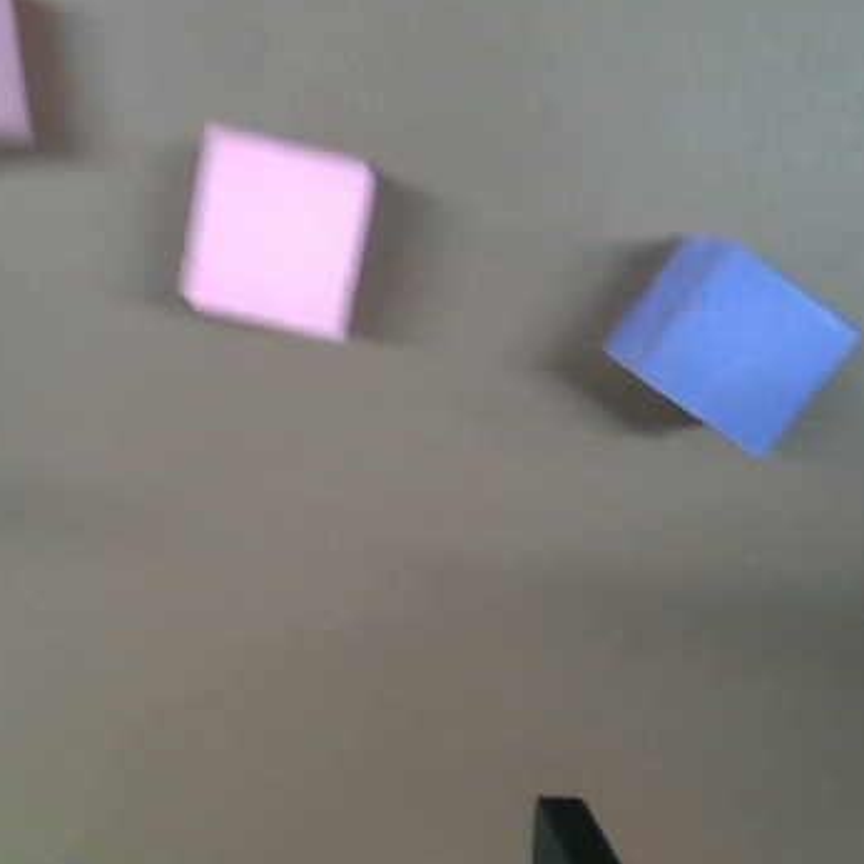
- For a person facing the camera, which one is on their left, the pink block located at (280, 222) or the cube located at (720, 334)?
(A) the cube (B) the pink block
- A
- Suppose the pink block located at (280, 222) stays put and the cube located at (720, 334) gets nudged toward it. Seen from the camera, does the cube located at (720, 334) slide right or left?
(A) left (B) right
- A
